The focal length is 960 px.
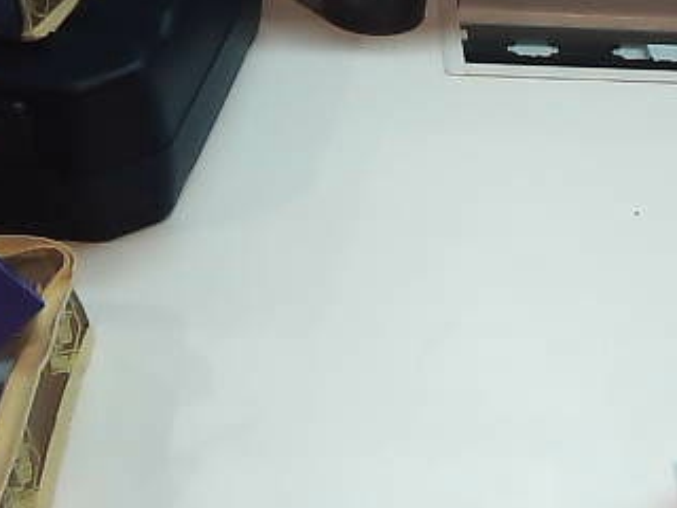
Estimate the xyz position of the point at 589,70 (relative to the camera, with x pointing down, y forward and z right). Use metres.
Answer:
(-0.126, 0.654, 0.172)

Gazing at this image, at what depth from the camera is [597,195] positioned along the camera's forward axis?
1.776 feet

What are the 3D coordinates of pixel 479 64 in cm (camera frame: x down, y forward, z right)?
(-12.9, 66.0, 9.6)

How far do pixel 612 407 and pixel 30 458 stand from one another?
24.1 centimetres

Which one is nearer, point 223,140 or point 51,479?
point 51,479

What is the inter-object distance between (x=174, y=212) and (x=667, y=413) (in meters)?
0.277

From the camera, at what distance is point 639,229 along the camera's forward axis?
516 mm

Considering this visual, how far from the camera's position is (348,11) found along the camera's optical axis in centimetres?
69.1

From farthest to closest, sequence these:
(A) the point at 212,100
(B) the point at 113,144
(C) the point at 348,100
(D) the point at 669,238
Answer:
(C) the point at 348,100
(A) the point at 212,100
(D) the point at 669,238
(B) the point at 113,144

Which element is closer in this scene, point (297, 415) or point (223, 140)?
point (297, 415)

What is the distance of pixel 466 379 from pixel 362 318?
62mm

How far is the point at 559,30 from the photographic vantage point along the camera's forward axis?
2.296 ft

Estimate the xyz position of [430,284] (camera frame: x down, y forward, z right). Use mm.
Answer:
(15, 483, 46)

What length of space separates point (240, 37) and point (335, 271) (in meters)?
0.212

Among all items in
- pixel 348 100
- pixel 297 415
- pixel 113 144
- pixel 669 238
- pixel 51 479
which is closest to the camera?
pixel 51 479

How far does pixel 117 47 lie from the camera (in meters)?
0.477

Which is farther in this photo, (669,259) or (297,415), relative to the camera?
(669,259)

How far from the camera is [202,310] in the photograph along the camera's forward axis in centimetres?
46.9

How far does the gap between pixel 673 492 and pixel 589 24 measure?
0.429 m

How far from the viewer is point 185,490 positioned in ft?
1.271

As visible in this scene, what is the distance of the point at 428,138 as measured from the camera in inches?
23.13

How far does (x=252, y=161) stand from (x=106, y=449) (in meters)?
0.214

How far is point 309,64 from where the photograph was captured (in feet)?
2.155
